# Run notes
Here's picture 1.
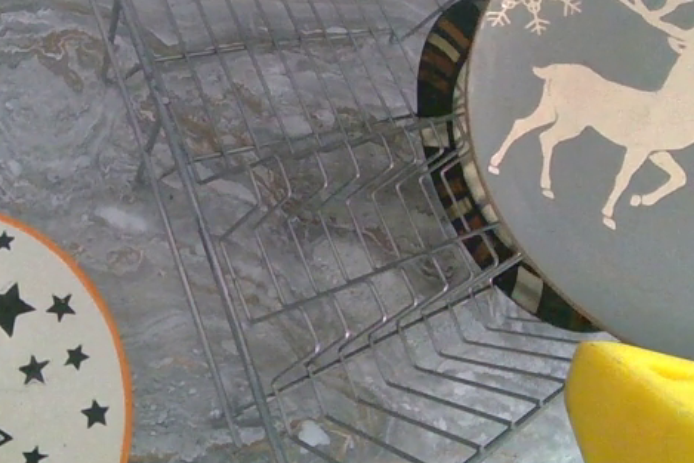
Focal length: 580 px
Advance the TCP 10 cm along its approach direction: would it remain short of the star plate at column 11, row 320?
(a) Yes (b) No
a
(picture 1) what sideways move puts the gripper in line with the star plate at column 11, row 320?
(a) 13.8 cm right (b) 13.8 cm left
b
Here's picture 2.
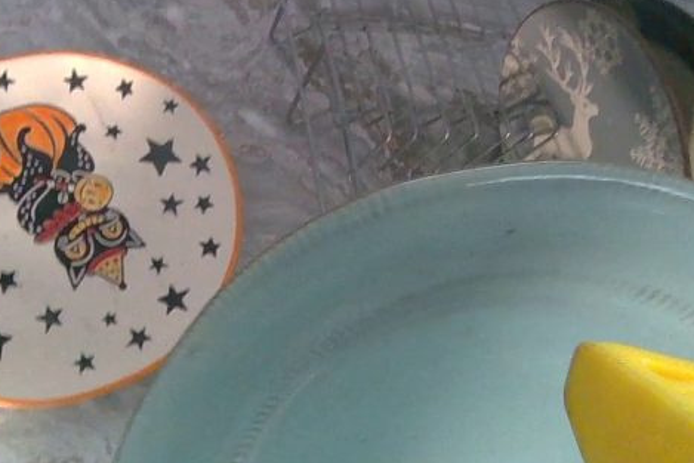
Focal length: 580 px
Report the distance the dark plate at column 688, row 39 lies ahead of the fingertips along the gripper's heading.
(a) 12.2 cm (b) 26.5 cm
b
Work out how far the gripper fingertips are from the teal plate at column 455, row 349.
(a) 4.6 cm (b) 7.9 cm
b
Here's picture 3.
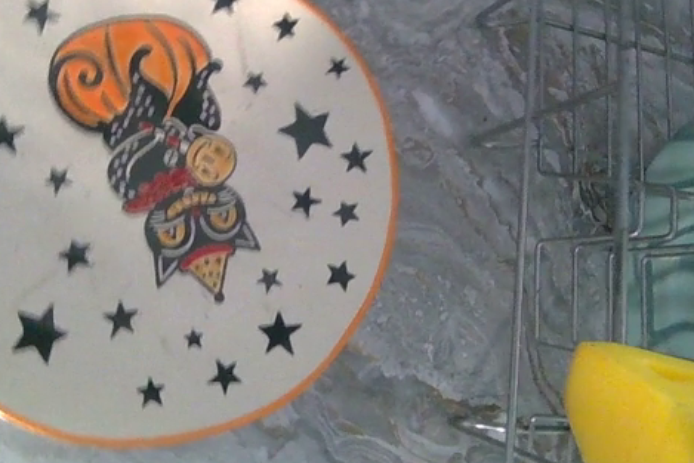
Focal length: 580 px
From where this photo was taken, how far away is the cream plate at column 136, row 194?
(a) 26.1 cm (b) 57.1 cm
a
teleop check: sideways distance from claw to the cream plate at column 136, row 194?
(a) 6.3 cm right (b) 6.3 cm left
b
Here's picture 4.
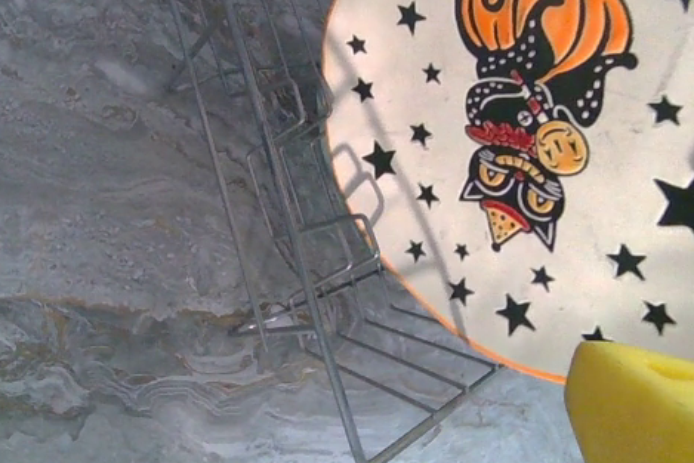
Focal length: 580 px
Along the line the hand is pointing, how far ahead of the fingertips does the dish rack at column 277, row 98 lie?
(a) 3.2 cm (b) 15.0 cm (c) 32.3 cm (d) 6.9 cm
c
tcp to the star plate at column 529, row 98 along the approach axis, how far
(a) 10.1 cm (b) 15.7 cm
b
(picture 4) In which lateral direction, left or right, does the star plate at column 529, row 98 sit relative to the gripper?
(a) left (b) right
b
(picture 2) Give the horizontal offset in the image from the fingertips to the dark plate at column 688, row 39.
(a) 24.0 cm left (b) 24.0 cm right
b
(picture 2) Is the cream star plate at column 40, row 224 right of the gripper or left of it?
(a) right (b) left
b
